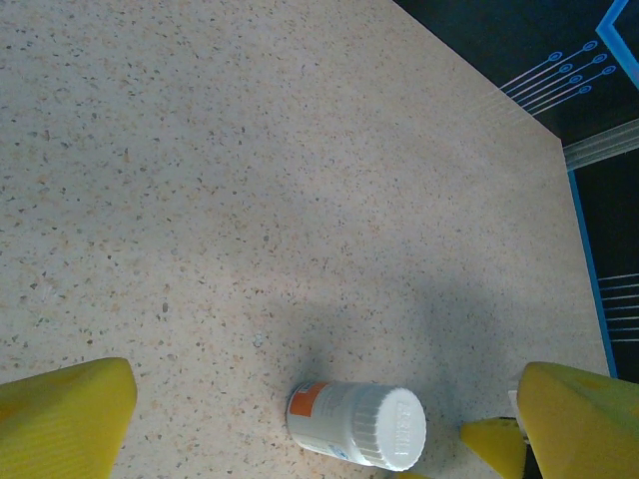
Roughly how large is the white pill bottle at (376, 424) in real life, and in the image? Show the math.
Actual size ≈ 8.7 cm
Edge pixels: (288, 407), (425, 434)
Apparent size = √((425 − 288)² + (434 − 407)²) = 140 px
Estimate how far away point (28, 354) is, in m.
0.182
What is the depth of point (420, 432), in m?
0.212
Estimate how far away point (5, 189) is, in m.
0.192
